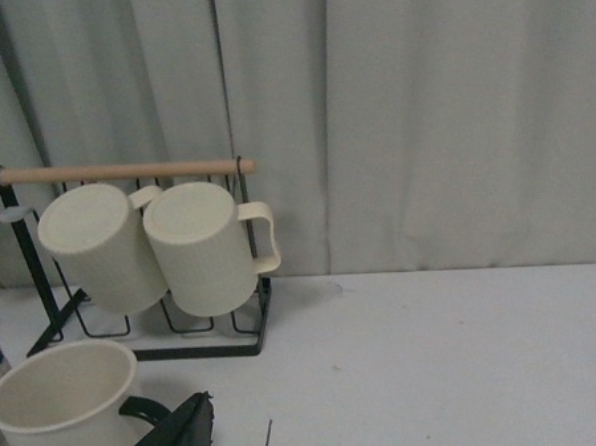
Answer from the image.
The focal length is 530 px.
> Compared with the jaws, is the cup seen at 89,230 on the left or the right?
left
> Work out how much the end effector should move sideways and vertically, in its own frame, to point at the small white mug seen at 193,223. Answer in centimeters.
15 cm to the left, then 11 cm down
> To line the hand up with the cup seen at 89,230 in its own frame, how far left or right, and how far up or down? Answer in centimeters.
23 cm to the left, then 11 cm down
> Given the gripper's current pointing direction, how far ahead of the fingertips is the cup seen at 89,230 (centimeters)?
30 cm
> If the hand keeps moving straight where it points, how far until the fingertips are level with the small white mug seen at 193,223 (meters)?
0.31 m
